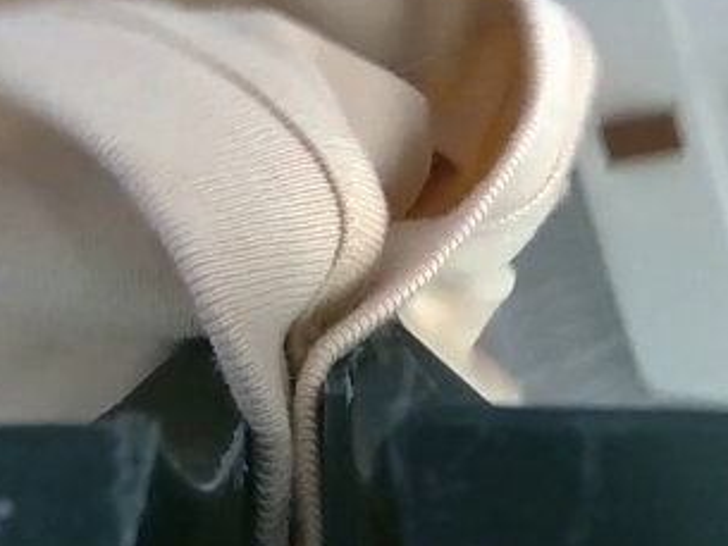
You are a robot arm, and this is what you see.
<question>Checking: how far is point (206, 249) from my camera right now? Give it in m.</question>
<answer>0.094</answer>
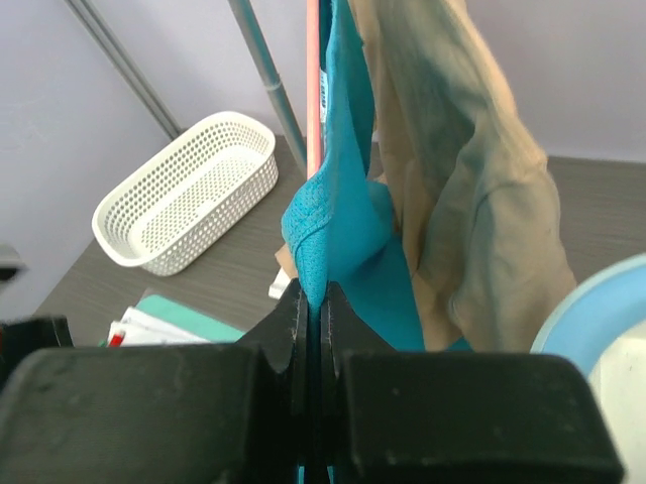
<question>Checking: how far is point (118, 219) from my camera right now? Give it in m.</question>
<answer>0.773</answer>
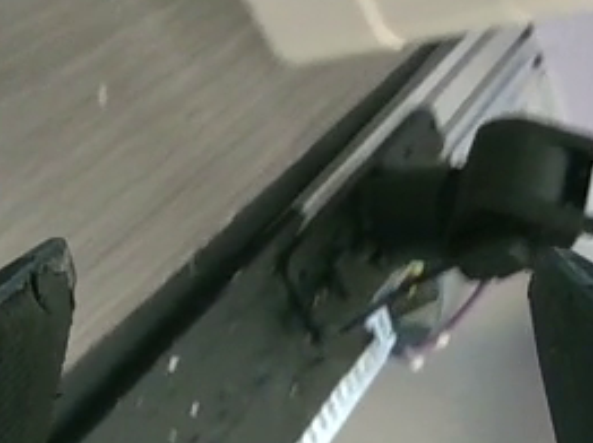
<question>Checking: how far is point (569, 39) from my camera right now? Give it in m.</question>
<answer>0.783</answer>
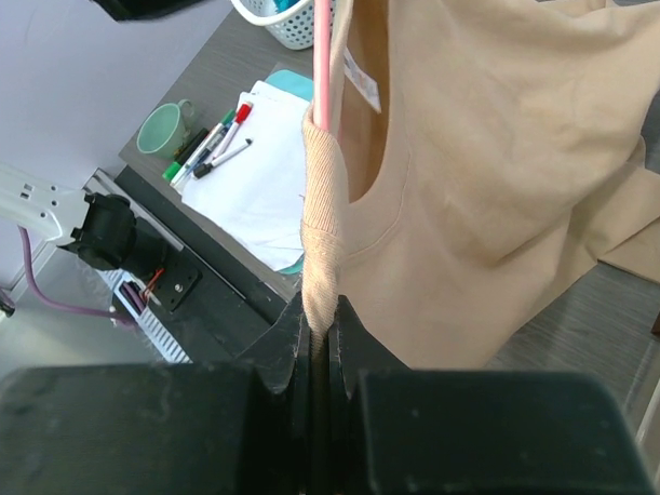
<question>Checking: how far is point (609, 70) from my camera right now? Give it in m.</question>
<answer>0.362</answer>
